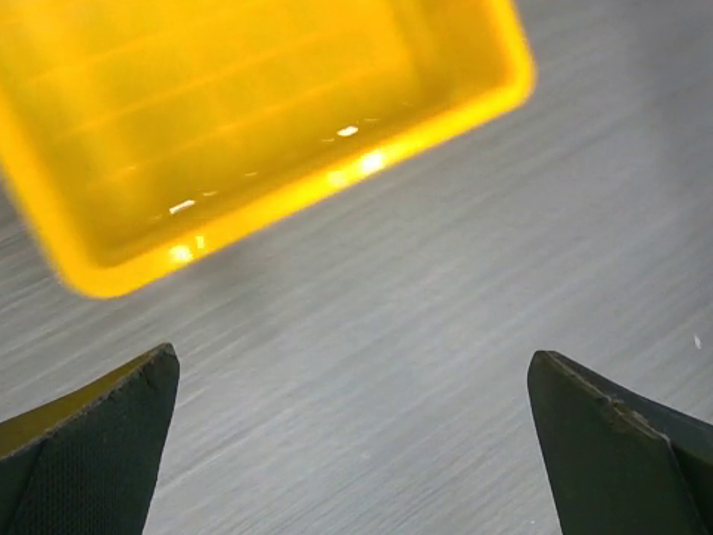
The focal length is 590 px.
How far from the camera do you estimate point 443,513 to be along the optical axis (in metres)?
0.375

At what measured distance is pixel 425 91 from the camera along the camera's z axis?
0.343m

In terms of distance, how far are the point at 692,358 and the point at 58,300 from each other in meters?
0.443

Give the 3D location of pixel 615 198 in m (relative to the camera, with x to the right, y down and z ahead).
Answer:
(0.183, -0.049, 0.407)

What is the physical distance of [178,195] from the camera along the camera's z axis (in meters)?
0.301

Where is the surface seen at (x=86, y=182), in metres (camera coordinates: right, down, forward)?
(-0.129, -0.041, 0.282)

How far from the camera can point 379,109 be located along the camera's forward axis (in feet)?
1.100

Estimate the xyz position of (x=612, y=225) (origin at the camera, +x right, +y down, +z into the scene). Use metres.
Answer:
(0.181, -0.030, 0.407)

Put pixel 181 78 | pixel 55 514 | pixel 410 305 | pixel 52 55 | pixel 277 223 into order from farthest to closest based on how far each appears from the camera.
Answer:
1. pixel 410 305
2. pixel 277 223
3. pixel 181 78
4. pixel 52 55
5. pixel 55 514

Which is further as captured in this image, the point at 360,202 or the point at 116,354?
the point at 360,202

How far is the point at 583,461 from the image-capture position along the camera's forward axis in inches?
4.34

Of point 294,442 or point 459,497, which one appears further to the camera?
point 459,497

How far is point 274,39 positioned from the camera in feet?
1.019

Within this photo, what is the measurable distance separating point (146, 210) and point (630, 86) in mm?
332

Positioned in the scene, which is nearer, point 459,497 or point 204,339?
point 204,339

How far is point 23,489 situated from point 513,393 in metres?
0.347

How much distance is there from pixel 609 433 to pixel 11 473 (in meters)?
0.092

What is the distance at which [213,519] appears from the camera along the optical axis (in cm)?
32.2

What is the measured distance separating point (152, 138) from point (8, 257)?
8.8cm

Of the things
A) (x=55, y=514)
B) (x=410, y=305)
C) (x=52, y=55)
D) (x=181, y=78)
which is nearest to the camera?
(x=55, y=514)

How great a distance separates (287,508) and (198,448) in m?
0.066

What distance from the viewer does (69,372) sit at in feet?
0.955

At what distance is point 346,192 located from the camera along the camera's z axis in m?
0.336
